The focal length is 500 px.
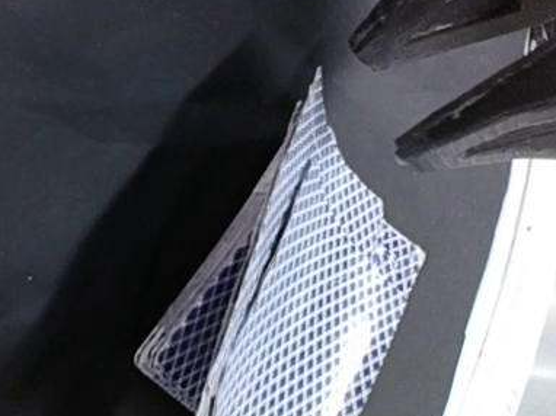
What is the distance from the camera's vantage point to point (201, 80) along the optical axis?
12.9 cm

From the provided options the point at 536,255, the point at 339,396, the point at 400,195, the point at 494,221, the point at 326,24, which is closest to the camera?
the point at 339,396

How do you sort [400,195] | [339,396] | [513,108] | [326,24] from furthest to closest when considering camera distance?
[400,195] > [326,24] > [339,396] > [513,108]

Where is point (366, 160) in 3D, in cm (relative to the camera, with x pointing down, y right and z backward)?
(-1.7, 3.1, -17.4)

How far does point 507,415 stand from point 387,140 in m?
0.205

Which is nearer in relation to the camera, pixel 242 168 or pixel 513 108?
pixel 513 108

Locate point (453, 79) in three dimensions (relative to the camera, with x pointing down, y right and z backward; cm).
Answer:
(-6.1, 8.6, -22.6)

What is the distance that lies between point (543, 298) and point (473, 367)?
118 millimetres

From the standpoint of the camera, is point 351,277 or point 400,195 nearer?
point 351,277

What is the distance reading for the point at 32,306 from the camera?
0.097 metres

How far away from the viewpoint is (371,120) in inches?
7.03

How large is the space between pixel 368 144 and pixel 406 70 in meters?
0.045

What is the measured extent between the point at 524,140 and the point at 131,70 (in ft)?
0.335

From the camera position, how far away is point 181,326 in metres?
0.114

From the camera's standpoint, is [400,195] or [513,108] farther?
[400,195]

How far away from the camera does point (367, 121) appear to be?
6.97 inches

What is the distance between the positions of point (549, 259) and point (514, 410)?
108 mm

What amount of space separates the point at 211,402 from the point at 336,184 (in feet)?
0.227

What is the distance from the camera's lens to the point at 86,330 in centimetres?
10.5

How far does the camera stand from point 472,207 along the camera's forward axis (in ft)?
0.761

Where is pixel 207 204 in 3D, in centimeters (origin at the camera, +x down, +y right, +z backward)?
(-0.1, -1.8, -12.9)

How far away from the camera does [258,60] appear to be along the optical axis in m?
0.143

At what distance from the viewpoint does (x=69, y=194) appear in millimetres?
104
